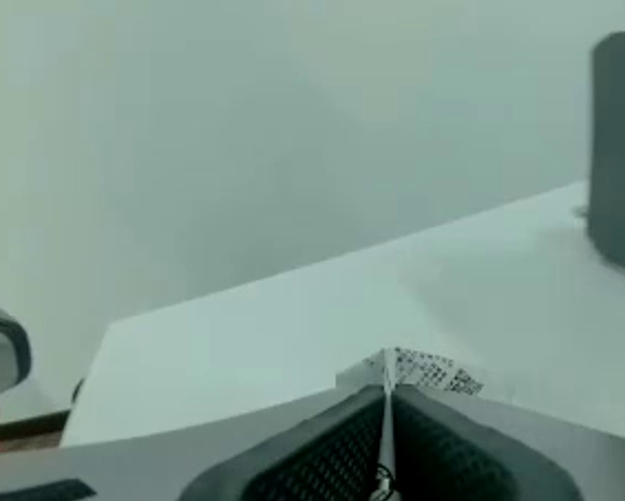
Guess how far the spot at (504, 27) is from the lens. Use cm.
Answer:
It's about 40.0 centimetres away.
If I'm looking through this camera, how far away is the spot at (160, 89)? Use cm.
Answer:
I'd estimate 39.7 centimetres.
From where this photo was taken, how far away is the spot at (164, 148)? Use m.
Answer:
About 0.423 metres from the camera.
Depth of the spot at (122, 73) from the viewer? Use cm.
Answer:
Roughly 38.4 centimetres from the viewpoint.
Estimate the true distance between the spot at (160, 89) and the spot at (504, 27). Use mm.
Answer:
Best guess: 516 millimetres.
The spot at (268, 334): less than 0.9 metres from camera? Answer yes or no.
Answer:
yes
